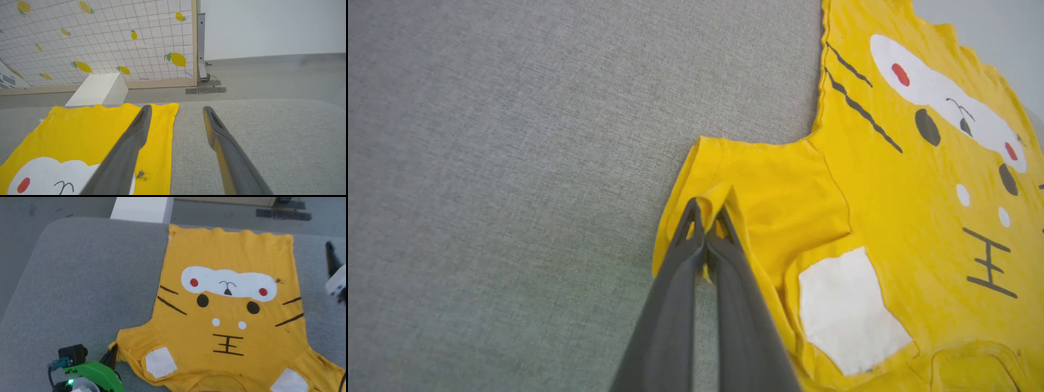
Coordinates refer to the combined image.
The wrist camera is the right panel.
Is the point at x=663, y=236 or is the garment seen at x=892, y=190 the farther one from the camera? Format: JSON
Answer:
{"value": "garment seen at x=892, y=190"}
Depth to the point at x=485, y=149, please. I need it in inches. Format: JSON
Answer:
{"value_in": 4.8}
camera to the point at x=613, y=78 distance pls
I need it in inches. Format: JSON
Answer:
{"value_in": 5.8}
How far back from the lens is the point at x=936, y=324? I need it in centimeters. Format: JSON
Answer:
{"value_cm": 14.9}
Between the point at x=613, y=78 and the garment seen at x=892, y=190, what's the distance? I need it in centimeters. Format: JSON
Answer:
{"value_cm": 19.3}
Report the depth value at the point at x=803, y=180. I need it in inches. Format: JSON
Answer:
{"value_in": 6.1}
